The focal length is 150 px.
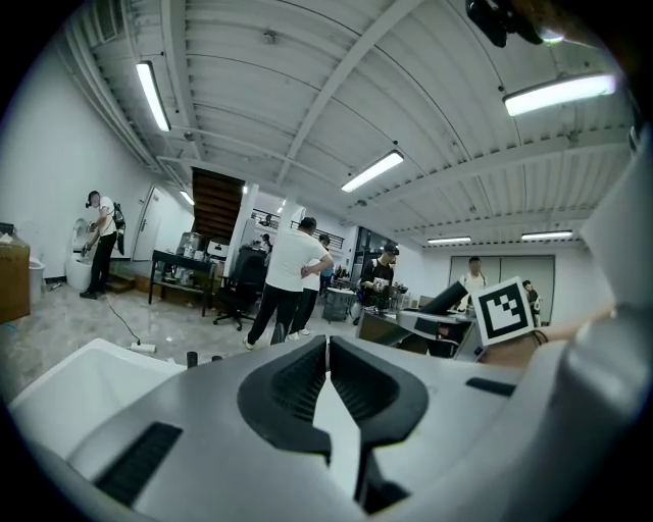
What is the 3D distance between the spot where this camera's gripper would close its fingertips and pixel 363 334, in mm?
1685

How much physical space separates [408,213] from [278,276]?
11.452 feet

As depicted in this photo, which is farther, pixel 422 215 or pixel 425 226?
pixel 425 226

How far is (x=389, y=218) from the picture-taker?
407.2 centimetres

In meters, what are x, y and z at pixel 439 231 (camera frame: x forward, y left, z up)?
(3.639, -3.110, 0.773)

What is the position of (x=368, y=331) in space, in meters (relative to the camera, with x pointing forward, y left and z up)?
(1.510, -0.455, -0.760)

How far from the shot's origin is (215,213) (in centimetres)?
375.1

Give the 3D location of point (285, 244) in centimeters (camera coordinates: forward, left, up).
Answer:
(155.5, 41.8, 16.4)

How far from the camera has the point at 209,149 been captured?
2.205 m

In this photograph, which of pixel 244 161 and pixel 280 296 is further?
pixel 244 161

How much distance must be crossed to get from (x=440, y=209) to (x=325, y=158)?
2691 millimetres

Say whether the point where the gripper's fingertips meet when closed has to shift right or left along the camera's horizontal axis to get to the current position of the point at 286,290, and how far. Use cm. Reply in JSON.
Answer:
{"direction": "left", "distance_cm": 42.6}

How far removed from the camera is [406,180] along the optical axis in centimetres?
237.3

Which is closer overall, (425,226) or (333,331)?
(333,331)

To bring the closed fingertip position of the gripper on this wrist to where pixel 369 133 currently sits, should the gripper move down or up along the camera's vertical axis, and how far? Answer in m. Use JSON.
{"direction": "up", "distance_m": 1.718}

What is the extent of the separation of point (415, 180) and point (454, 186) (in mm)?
715

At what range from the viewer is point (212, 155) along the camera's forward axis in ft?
7.902

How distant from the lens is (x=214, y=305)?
252.5 centimetres

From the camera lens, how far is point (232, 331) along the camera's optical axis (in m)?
1.926

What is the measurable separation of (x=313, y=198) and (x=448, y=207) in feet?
9.988

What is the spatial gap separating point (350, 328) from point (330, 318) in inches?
22.59

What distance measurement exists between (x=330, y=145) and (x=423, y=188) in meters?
1.645

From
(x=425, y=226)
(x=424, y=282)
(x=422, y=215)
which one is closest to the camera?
(x=422, y=215)

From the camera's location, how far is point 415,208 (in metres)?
3.192

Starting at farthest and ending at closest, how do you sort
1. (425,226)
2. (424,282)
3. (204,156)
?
(424,282), (425,226), (204,156)

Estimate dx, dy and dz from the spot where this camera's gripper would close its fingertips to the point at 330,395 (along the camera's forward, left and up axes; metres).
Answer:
(0.433, -0.011, -0.534)

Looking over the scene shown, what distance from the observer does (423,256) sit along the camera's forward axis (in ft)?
17.585
